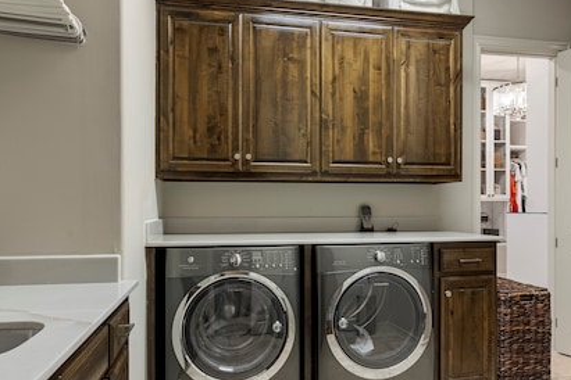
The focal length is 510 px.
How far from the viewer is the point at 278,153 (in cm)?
280

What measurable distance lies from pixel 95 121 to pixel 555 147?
3224mm

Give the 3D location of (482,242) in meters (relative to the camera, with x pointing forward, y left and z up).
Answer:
(2.70, -1.06, -0.28)

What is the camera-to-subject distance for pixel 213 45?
2.73 meters

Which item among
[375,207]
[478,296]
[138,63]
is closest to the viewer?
[138,63]

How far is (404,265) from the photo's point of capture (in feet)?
8.45

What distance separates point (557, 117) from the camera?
3.65m

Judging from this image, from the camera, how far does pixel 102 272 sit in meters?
1.76

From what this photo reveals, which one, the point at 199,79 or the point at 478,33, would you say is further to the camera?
the point at 478,33

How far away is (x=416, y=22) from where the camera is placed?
116 inches

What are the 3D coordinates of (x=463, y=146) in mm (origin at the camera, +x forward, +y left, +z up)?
(3389, -1193, 291)

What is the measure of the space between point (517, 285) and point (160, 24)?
2.52m

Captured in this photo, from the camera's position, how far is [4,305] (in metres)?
1.39

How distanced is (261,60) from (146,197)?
0.98 m

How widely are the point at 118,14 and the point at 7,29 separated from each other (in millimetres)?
355

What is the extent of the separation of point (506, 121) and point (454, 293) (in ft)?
13.1

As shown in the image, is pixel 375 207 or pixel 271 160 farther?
pixel 375 207

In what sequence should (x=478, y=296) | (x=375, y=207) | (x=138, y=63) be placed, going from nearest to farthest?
(x=138, y=63) → (x=478, y=296) → (x=375, y=207)

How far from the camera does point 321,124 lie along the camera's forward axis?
9.30ft

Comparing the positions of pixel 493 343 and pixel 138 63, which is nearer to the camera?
pixel 138 63

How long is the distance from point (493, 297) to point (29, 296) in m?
2.25

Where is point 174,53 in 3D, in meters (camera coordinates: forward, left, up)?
(2.69, 0.58, 0.71)

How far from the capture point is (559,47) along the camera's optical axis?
11.9 feet
